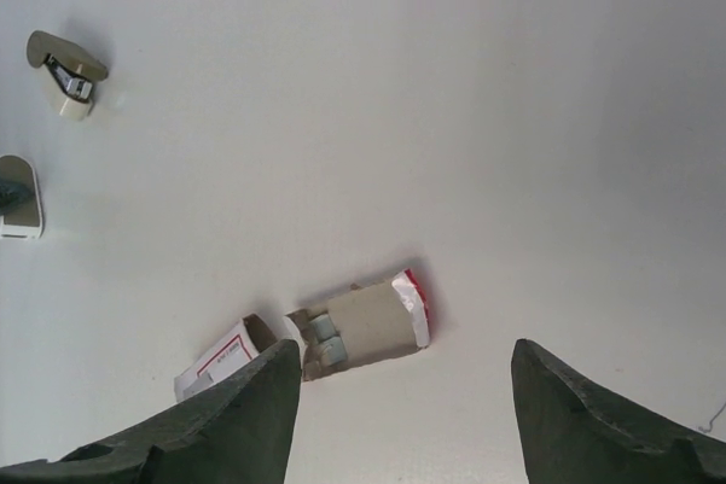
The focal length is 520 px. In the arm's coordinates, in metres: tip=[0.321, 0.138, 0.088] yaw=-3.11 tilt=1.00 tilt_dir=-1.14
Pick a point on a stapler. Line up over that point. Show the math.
Stapler: pixel (70, 69)
Spot straight below the gripper: (506, 329)
Gap right in the image ~ -0.302 m
Gap up in the image ~ 0.167 m
Image right, in the arm's axes = (cos(yaw), sin(yaw)) = (cos(-3.11), sin(-3.11)) = (-1.000, -0.032)
Image up, in the arm's axes = (-sin(yaw), cos(yaw)) = (0.032, -1.000)
Move = gap right * image right + gap up * image up = -0.302 * (-1.000, -0.032) + 0.167 * (0.032, -1.000) = (0.307, -0.157) m
Goal = tip + move = (0.321, 0.138) + (0.307, -0.157) = (0.628, -0.019) m
Length of the move = sqrt(0.307**2 + (-0.157)**2) = 0.345 m
Lined up already (within 0.02 m)? 0.345 >= 0.02, so no
